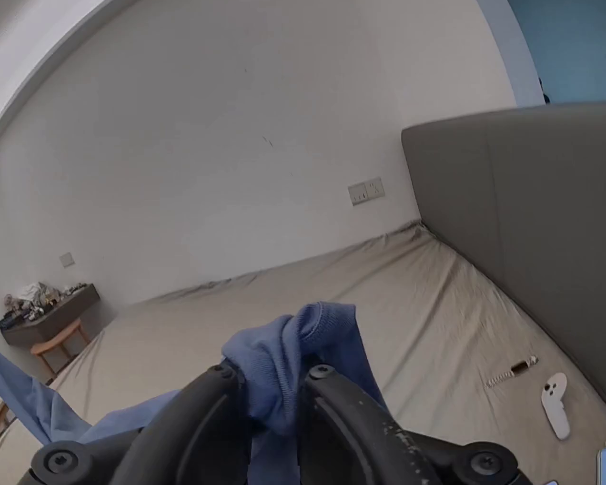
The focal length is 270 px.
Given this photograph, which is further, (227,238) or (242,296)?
(227,238)

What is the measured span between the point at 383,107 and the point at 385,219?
0.571m

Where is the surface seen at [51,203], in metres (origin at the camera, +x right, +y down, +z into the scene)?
(-1.908, -0.295, 1.441)

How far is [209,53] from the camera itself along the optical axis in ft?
3.718

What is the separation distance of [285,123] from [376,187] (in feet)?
1.825

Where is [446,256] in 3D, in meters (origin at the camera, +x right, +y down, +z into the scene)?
(0.554, 0.055, 0.955)

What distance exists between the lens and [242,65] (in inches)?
45.48

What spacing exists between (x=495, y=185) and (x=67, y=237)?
2.453 m

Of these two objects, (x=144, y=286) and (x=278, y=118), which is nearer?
(x=278, y=118)

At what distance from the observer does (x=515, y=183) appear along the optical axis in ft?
1.559

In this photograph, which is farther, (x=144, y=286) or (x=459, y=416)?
(x=144, y=286)

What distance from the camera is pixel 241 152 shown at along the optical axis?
1300 millimetres

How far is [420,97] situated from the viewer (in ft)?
3.521

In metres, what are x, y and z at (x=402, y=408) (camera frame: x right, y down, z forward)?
(0.208, 0.336, 0.464)

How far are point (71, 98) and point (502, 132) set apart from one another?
7.406ft

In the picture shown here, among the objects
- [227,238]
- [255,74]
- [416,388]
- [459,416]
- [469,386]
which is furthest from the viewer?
[227,238]

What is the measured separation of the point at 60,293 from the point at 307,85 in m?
2.354

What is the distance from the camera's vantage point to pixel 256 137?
1275 millimetres

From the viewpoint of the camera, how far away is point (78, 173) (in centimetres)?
136.0

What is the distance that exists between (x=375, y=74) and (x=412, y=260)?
91.2cm

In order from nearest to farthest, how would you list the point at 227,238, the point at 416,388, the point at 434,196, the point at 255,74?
1. the point at 416,388
2. the point at 434,196
3. the point at 255,74
4. the point at 227,238

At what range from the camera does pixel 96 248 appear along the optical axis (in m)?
1.529

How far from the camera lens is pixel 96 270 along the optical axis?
158.7cm
